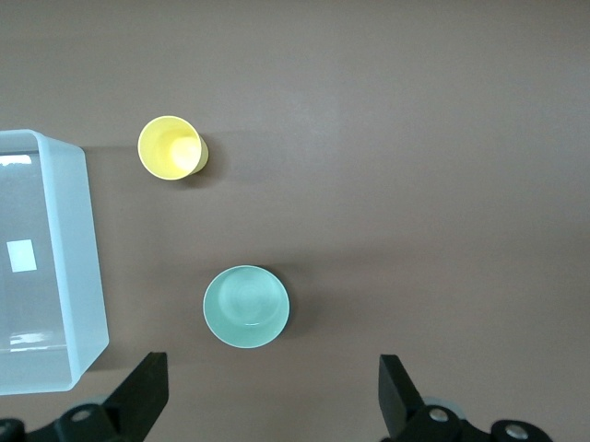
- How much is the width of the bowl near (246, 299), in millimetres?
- 123 millimetres
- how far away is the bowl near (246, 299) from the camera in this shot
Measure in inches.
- 21.5 inches
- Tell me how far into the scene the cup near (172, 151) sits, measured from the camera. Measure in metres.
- 0.508 metres
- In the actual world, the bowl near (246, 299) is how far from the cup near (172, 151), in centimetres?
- 24.4 centimetres
